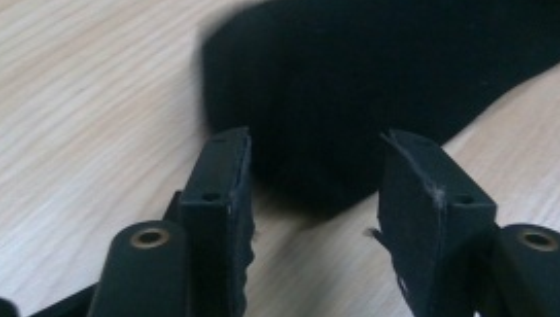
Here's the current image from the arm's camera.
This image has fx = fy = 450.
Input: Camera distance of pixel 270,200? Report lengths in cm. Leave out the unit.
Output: 12.3
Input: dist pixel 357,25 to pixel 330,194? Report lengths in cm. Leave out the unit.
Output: 7.5
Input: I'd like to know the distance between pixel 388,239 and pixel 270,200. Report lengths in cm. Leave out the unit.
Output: 3.7
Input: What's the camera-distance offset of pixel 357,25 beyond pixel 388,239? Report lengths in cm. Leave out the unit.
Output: 7.0
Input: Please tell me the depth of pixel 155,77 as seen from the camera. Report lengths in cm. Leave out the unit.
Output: 15.3
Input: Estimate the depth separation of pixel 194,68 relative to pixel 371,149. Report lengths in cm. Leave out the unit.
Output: 2.2
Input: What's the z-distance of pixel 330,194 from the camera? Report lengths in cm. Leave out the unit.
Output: 12.5
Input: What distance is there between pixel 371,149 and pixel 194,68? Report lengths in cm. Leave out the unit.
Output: 6.8
